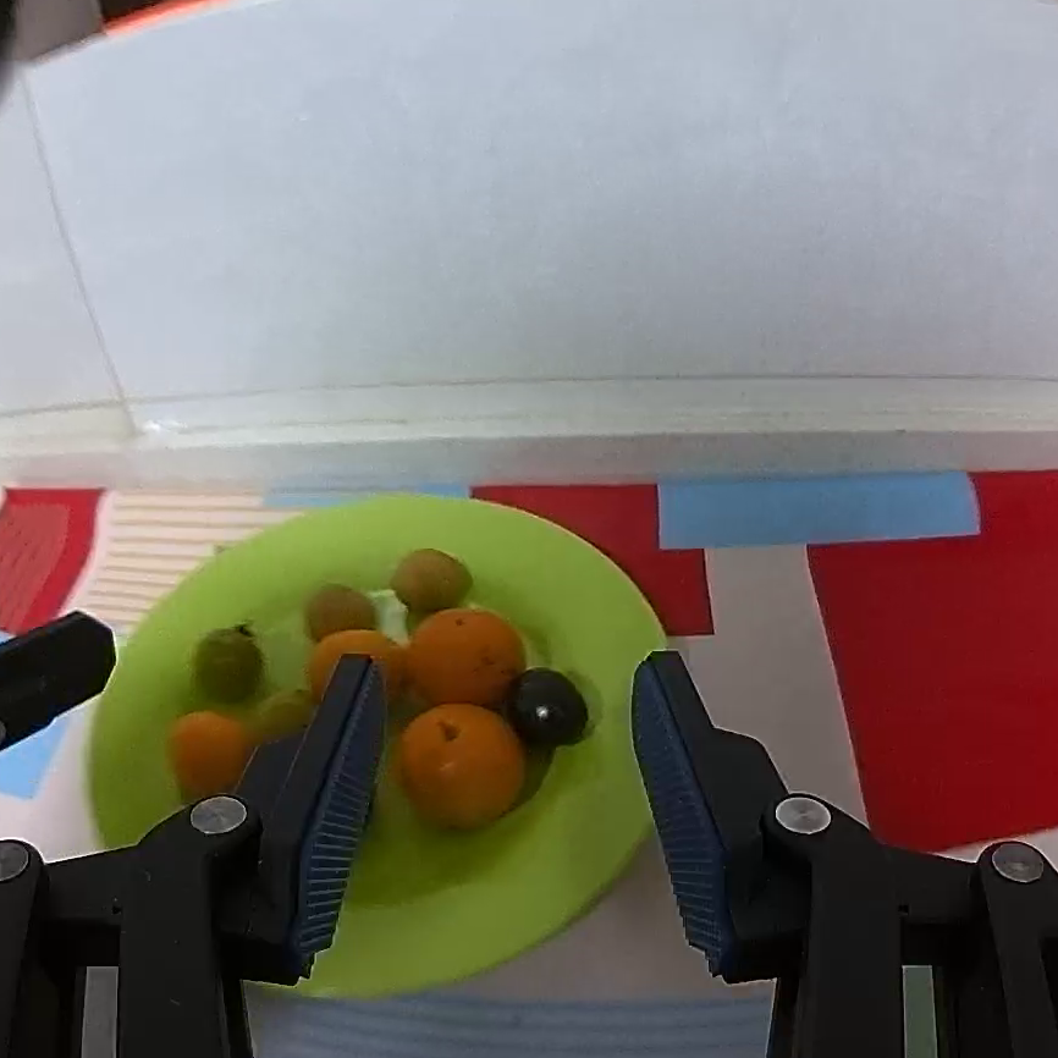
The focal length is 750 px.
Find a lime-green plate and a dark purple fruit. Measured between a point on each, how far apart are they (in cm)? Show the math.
Lime-green plate: pixel (439, 905), depth ≈ 19.9 cm
Dark purple fruit: pixel (547, 712), depth ≈ 23.3 cm
Gap in the image plane ≈ 6.2 cm
Depth gap = 23.3 - 19.9 = 3.4 cm
Straight-line distance = sqrt(gap in the image plane^2 + depth gap^2) = sqrt(6.2^2 + 3.4^2) = 7.1 cm
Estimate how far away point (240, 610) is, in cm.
30.2
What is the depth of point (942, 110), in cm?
23.9
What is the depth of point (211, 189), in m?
0.291
